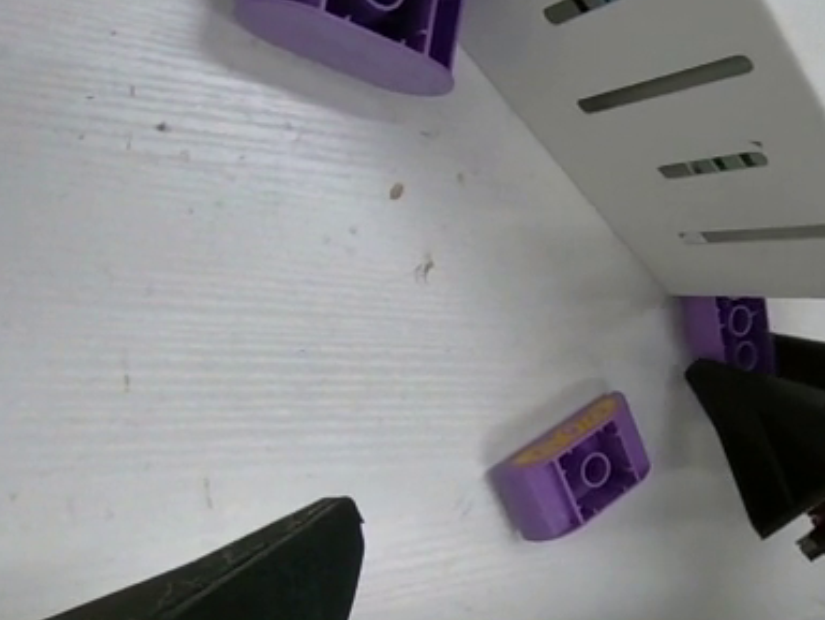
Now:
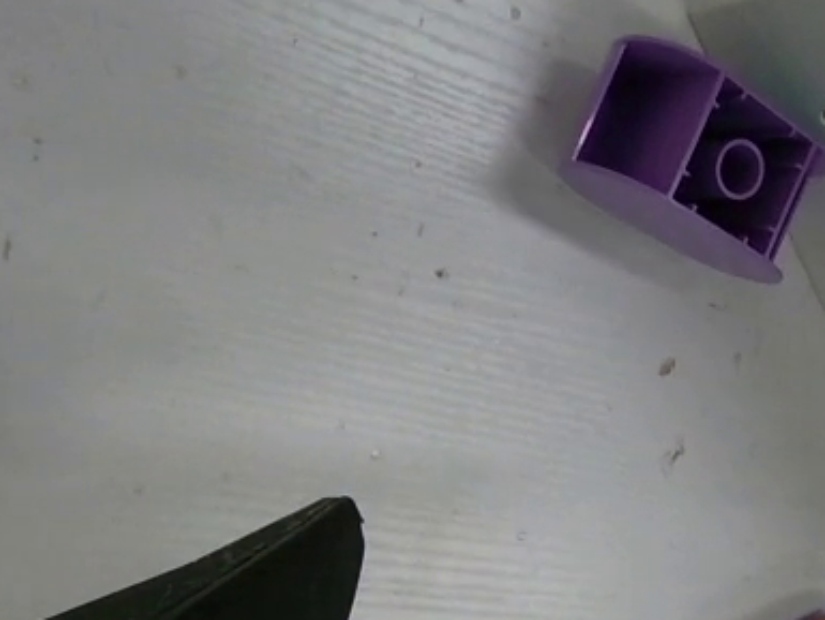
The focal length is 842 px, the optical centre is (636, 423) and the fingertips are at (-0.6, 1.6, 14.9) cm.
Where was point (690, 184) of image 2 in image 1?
out of view
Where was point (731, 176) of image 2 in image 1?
out of view
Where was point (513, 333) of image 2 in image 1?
[244, 175]
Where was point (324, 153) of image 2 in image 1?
[19, 30]
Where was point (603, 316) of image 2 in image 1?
[324, 152]
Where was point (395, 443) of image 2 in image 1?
[159, 279]
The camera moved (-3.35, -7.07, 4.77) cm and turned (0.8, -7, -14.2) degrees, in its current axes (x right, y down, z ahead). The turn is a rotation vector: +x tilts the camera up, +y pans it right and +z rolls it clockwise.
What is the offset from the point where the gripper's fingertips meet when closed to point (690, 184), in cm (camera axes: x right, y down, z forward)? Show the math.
Same point in image 1: out of view, so can't triangulate
Depth ≈ 19.1 cm
Right of the camera = (x - centre x) × depth / focal length = (690 - 636) × 19.1 / 842 = 1.2 cm
Down from the camera = (y - centre y) × depth / focal length = (184 - 423) × 19.1 / 842 = -5.4 cm
Offset = (right, down, depth) - fingertips = (1.2, -5.4, 19.1) - (-0.6, 1.6, 14.9) = (1.8, -7.0, 4.2) cm
Between the fingers? no
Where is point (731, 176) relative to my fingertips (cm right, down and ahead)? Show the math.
Same point in image 1: out of view, so can't triangulate
Depth ≈ 19.4 cm
Right of the camera = (x - centre x) × depth / focal length = (731 - 636) × 19.4 / 842 = 2.2 cm
Down from the camera = (y - centre y) × depth / focal length = (176 - 423) × 19.4 / 842 = -5.7 cm
Offset = (right, down, depth) - fingertips = (2.2, -5.7, 19.4) - (-0.6, 1.6, 14.9) = (2.8, -7.3, 4.5) cm
Between the fingers? no
